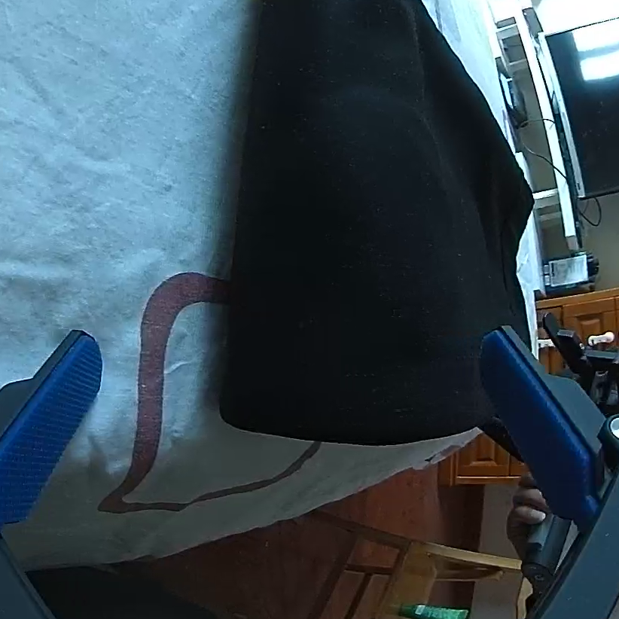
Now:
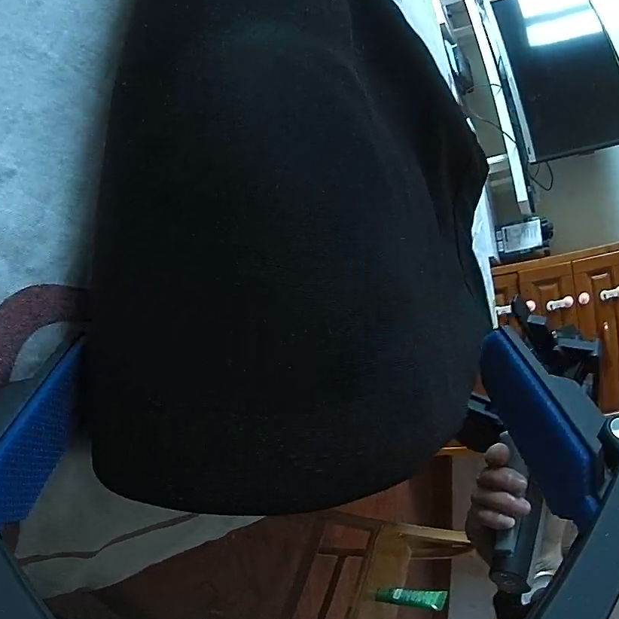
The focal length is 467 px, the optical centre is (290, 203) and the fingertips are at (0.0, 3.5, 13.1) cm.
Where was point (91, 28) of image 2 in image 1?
[221, 76]
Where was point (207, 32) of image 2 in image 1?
[320, 89]
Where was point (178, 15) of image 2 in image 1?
[296, 73]
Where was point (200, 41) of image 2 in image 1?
[315, 96]
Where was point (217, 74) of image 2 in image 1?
[330, 123]
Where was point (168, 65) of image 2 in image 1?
[290, 113]
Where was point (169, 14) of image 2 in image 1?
[288, 72]
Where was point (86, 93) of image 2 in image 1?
[219, 129]
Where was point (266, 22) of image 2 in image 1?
[366, 86]
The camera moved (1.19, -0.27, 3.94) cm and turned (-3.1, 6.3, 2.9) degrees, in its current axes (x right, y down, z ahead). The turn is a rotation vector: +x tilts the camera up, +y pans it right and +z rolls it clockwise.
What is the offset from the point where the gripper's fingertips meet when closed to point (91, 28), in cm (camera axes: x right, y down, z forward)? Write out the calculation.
Same point in image 1: (221, 76)
Lens distortion: too large to triangulate
Depth by eye: about 12.1 cm
Right of the camera: about -5.8 cm
Down from the camera: about -5.1 cm
Offset = (right, down, depth) - fingertips = (-5.8, -5.1, 12.1) - (0.0, 3.5, 13.1) = (-5.8, -8.6, -1.0) cm
Would the fingertips close on that exact spot? no
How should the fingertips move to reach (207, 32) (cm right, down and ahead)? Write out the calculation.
Same point in image 1: (320, 89)
Lens distortion: too large to triangulate
Depth by eye: about 11.6 cm
Right of the camera: about -2.2 cm
Down from the camera: about -4.5 cm
Offset = (right, down, depth) - fingertips = (-2.2, -4.5, 11.6) - (0.0, 3.5, 13.1) = (-2.2, -8.0, -1.5) cm
Would the fingertips close on that exact spot? no
